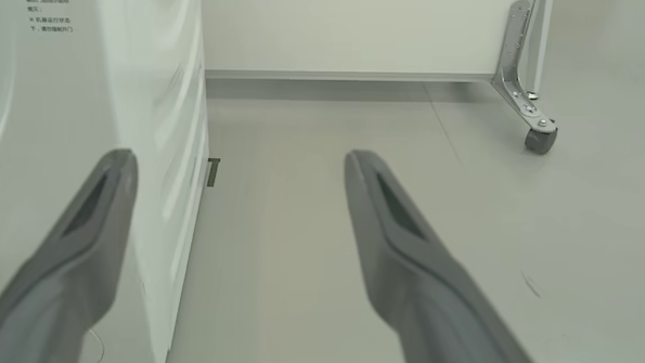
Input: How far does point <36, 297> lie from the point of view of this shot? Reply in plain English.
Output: Looks like 0.068 meters.
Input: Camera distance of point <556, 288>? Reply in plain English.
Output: Its depth is about 0.793 meters.
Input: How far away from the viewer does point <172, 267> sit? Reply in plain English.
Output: Around 0.608 meters.
